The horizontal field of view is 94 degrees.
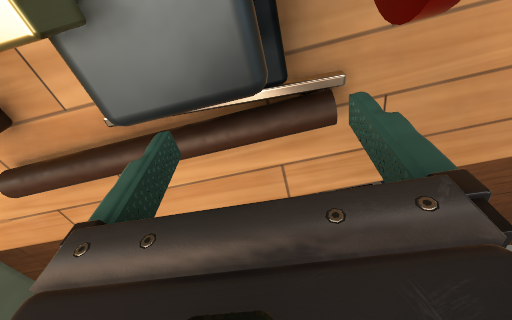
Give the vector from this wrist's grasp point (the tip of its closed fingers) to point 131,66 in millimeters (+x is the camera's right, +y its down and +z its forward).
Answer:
(-69, -30, -21)

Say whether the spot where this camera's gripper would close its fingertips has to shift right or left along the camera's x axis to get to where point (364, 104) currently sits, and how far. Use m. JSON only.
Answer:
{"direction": "right", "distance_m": 0.055}

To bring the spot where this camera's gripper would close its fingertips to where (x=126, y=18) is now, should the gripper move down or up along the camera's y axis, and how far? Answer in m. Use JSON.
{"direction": "up", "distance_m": 0.048}

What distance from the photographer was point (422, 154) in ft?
0.280

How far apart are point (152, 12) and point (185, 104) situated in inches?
1.91

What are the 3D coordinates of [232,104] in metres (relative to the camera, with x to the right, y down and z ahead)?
(-0.028, -0.067, 0.290)

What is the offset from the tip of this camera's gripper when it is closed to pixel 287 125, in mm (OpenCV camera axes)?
(35, -19, 128)

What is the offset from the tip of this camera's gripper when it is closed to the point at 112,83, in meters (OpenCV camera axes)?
(-0.082, -0.022, -0.016)

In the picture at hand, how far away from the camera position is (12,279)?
211.4 centimetres

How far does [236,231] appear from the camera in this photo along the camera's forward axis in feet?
0.202

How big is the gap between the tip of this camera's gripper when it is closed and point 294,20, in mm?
164

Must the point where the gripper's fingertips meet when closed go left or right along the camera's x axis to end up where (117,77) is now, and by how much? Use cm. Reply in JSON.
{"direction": "left", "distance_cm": 7.8}

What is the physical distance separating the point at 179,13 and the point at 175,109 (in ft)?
0.173

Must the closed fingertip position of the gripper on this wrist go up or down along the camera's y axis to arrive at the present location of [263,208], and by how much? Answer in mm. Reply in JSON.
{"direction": "down", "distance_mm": 34}

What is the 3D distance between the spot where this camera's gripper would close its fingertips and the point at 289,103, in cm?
14.0

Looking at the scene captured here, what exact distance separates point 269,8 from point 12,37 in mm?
180

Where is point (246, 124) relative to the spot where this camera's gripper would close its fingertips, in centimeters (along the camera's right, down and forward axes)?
(-1.2, -2.1, 13.1)

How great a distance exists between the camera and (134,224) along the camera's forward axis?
0.072m

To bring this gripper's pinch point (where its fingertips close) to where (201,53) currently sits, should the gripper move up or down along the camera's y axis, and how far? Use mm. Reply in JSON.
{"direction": "up", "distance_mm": 36}

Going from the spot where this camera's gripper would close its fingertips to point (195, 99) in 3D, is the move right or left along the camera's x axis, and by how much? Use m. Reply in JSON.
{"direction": "left", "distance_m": 0.037}
